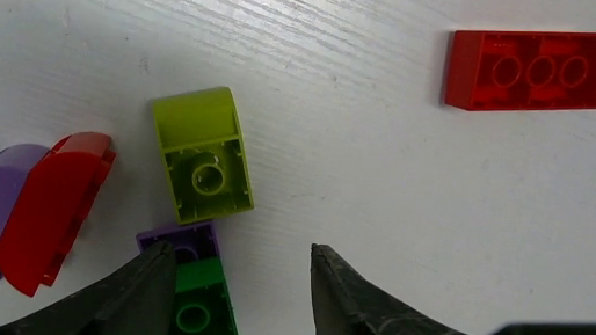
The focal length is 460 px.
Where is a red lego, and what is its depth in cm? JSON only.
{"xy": [500, 71], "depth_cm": 18.4}
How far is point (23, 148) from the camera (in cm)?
17.5
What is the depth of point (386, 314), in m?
0.087
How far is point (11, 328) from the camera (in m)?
0.080
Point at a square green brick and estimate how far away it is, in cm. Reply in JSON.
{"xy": [201, 143], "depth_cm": 17.0}
